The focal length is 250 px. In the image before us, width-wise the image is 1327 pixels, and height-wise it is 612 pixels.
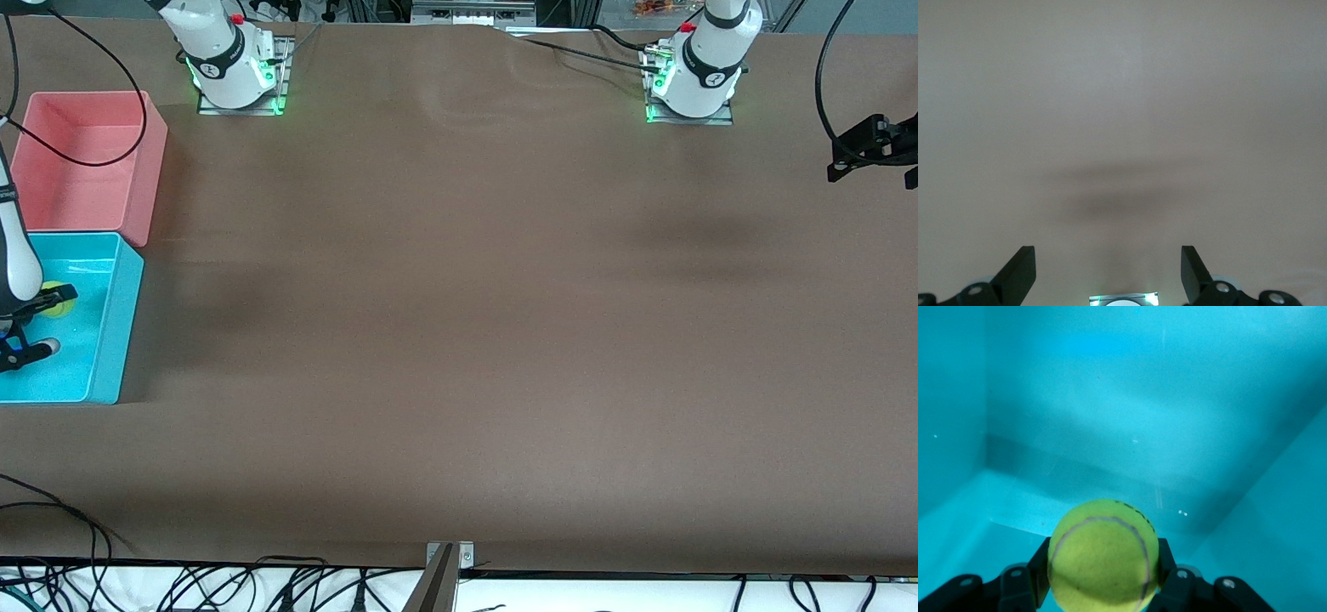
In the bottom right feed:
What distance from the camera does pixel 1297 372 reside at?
0.154 meters

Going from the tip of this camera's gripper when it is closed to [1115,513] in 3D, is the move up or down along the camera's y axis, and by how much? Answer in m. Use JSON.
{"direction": "up", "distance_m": 0.031}

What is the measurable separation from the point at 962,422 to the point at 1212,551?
241mm

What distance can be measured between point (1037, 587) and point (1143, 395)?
130mm

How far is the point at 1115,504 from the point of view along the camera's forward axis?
0.138 metres

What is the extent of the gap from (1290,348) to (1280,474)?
3.59 inches

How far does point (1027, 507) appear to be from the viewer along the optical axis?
245mm

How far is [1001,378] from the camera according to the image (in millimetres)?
167

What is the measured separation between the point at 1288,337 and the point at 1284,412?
0.050 m

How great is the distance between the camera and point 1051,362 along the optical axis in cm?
15.9

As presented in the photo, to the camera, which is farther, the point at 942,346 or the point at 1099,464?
the point at 1099,464

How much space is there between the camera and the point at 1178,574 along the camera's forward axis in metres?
0.112

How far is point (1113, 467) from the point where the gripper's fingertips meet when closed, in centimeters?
7.0

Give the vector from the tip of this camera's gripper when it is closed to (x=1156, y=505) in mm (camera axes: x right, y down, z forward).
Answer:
(42, -16, 70)

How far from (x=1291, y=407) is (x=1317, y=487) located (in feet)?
0.184

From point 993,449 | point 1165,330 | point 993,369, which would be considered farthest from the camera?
point 993,449

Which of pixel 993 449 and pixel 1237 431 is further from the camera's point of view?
pixel 993 449

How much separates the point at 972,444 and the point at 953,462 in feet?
0.072

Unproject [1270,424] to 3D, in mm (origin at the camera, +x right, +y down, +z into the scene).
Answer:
(106, -26, 177)

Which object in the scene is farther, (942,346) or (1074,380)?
(1074,380)

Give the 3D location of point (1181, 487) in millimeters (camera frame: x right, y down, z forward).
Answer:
(51, 24, 218)

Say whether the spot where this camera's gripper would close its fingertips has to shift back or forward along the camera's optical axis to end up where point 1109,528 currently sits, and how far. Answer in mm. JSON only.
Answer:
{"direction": "back", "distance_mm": 39}

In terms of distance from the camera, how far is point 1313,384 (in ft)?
0.520

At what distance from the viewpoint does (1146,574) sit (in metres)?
0.123

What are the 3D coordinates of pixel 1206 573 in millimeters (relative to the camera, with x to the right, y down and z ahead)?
(83, 114, 246)

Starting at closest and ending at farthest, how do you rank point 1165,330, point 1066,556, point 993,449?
point 1066,556 → point 1165,330 → point 993,449

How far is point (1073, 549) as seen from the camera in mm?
122
